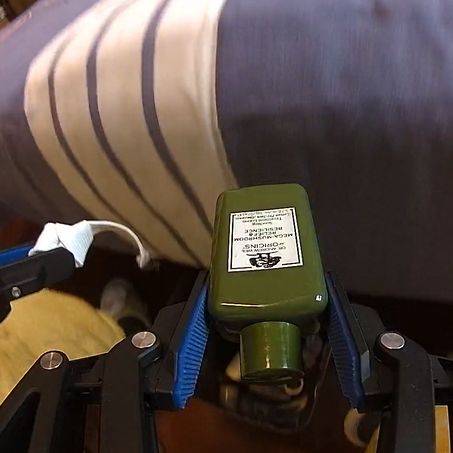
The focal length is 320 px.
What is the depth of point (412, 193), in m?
0.16
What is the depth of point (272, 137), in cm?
16.5
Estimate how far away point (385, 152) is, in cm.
15.1
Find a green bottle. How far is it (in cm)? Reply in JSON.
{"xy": [266, 293], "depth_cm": 10.1}
